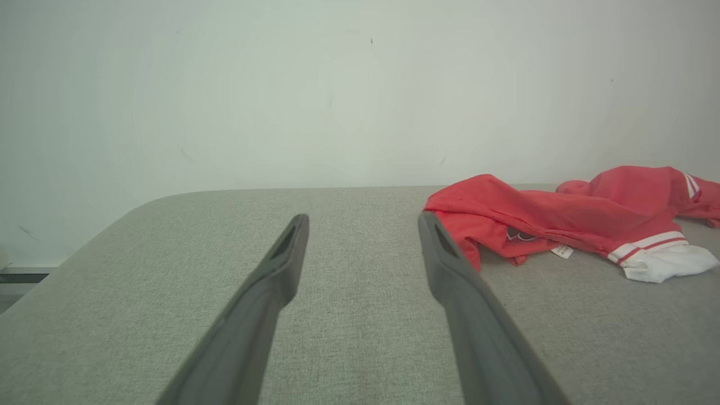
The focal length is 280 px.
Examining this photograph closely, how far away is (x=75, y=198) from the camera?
621 mm

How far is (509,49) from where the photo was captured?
22.33 inches

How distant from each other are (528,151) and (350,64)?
0.481 metres

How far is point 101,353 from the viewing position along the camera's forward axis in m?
0.202

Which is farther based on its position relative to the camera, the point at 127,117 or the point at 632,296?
the point at 127,117

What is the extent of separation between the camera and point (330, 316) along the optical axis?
9.30 inches

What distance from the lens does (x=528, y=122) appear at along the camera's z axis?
2.101ft

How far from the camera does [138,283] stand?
0.882 ft

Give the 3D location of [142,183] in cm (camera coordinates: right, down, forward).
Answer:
(-51.4, -7.3, 62.4)

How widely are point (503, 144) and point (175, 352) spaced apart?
72.7 cm

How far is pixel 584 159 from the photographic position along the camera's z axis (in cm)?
69.6

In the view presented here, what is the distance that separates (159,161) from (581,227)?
0.780m

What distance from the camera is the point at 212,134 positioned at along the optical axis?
593mm

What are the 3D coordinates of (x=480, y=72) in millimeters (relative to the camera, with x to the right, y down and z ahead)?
(261, -310, 583)

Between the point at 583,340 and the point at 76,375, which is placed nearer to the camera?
the point at 76,375

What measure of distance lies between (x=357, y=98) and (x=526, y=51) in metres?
0.379

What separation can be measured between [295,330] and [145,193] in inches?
24.99

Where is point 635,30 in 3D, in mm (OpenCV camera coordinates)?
(624, -417, 567)

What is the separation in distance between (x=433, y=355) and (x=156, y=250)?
32.6 centimetres

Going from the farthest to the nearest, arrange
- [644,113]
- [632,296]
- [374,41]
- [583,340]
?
[644,113] → [374,41] → [632,296] → [583,340]

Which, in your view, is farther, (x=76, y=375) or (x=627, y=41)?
(x=627, y=41)

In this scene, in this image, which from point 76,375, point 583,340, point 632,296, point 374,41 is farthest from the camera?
point 374,41

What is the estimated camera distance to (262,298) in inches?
2.82
